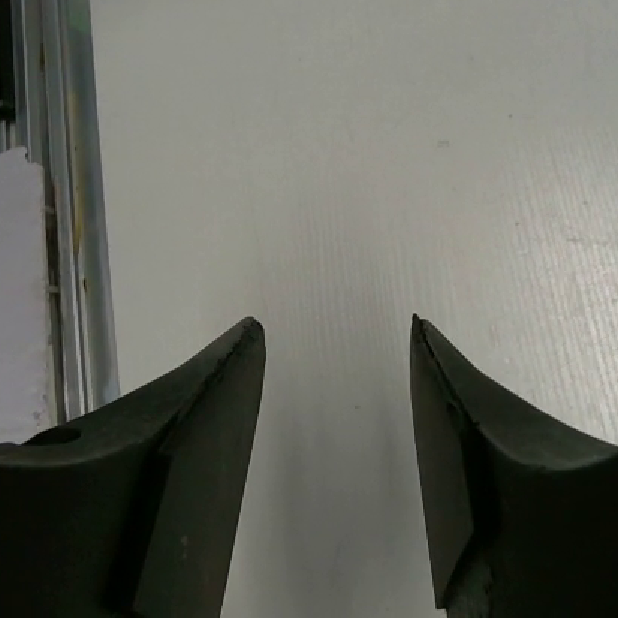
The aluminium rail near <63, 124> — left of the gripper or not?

Yes.

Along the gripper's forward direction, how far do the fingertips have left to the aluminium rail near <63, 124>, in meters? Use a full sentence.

Measured along the approach axis, the fingertips are short of the aluminium rail near <63, 124> by 0.224 m.

